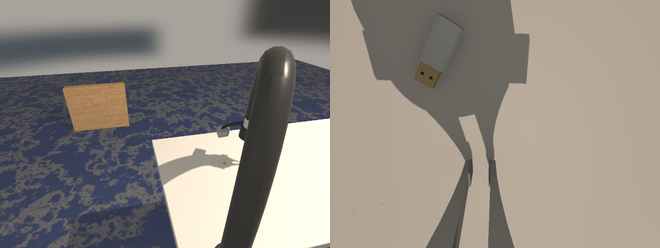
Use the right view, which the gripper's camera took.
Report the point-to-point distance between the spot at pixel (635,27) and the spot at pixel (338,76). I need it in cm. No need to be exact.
18 cm

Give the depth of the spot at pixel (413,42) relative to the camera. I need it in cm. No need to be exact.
11 cm

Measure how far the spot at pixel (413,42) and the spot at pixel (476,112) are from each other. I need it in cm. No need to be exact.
5 cm

